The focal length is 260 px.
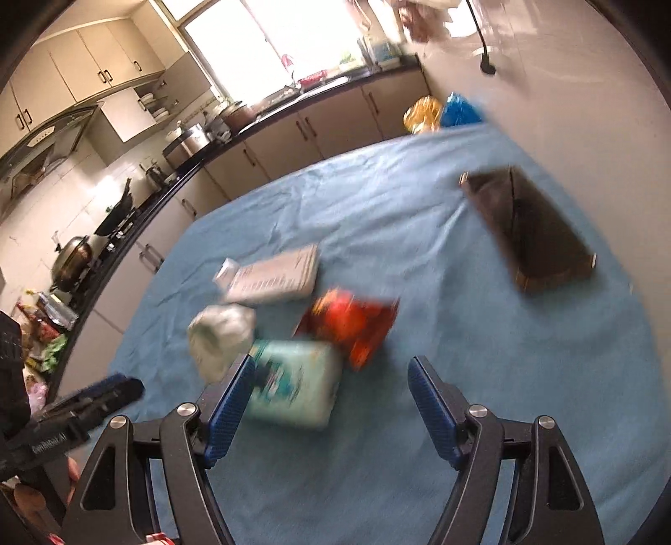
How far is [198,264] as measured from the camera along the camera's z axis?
0.400 meters

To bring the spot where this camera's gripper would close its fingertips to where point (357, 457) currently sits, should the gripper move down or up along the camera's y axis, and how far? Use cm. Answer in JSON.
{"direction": "down", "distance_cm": 6.4}

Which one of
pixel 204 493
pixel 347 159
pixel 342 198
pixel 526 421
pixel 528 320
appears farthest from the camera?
pixel 347 159

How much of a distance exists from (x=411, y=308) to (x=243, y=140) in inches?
60.74

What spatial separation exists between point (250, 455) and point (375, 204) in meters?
0.278

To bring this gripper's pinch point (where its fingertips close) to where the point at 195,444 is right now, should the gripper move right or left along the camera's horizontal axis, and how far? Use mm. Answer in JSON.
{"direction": "left", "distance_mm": 42}

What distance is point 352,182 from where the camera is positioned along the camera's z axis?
0.343 m

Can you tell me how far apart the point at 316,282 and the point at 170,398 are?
0.206 metres

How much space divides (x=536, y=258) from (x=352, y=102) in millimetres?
1337

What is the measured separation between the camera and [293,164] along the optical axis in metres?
1.402

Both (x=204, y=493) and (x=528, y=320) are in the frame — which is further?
(x=528, y=320)

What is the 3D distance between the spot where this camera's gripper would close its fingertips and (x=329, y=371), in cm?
3.4

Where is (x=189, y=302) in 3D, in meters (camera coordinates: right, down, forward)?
(-0.201, 0.018, 0.330)

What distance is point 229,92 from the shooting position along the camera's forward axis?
1.484 m

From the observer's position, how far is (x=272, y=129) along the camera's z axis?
4.049ft

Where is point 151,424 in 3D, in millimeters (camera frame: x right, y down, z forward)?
(-62, 47, 64)

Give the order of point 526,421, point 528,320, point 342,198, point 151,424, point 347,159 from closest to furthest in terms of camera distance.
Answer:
point 151,424 → point 526,421 → point 528,320 → point 342,198 → point 347,159

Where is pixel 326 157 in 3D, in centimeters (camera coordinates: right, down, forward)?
(-2.4, -75.9, 134.6)

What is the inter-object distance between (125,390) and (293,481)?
0.134 m

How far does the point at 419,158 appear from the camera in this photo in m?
0.315

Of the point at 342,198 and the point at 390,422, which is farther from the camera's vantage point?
the point at 342,198

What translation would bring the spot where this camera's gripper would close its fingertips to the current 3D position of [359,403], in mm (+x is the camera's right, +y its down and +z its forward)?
(18, 36, 24)

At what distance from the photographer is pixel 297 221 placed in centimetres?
33.4

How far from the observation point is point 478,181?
0.737ft

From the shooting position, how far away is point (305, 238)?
0.297 metres

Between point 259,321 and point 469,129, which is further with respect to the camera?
point 469,129

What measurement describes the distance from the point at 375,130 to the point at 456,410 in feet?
4.720
